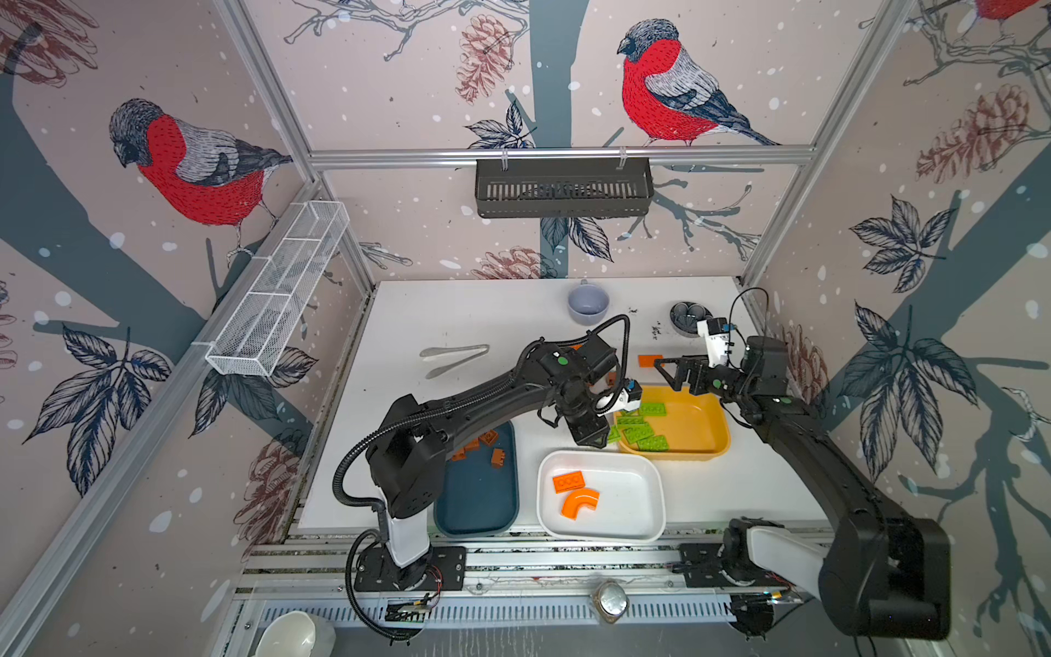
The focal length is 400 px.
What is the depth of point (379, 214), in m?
1.118
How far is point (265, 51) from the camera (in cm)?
79.8
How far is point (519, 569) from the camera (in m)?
0.756
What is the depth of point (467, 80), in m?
0.871
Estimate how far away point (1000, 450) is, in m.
0.568
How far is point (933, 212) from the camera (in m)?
0.667
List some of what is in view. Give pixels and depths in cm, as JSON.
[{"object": "orange flat lego plate", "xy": [573, 479], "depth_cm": 84.4}, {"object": "green lego brick in tray", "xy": [634, 436], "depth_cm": 90.4}, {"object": "green long lego brick", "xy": [659, 442], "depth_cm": 89.8}, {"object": "orange curved lego arch", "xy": [587, 497], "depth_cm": 82.8}, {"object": "round silver knob", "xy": [611, 601], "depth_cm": 61.6}, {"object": "white bowl at bottom", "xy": [288, 633], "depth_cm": 65.2}]
